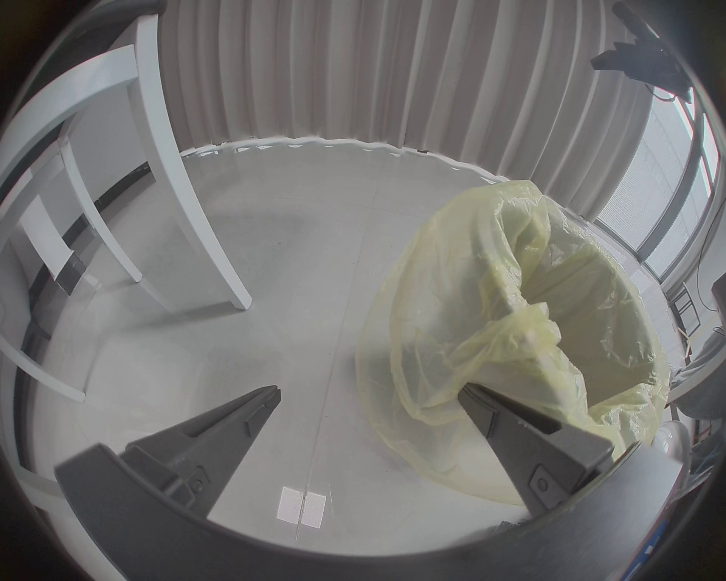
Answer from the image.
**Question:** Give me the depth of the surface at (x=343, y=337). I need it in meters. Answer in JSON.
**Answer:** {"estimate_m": 0.313}

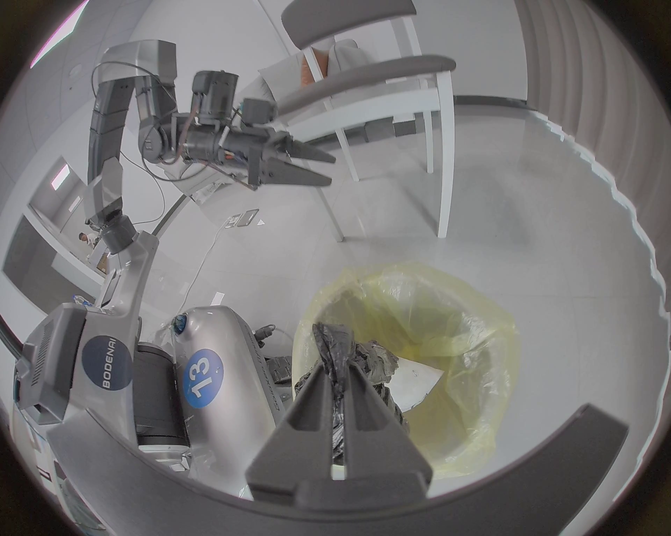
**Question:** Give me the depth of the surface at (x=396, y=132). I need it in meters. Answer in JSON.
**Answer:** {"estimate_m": 0.894}

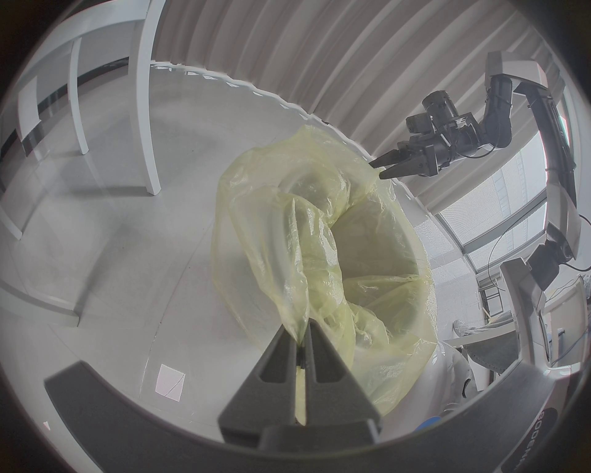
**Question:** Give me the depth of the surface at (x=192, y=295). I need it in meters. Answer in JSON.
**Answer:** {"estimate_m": 0.256}

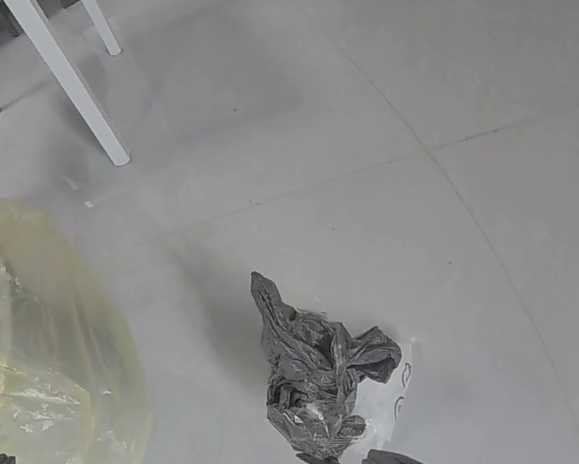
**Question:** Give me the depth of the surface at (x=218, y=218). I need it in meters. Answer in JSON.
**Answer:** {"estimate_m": 0.463}

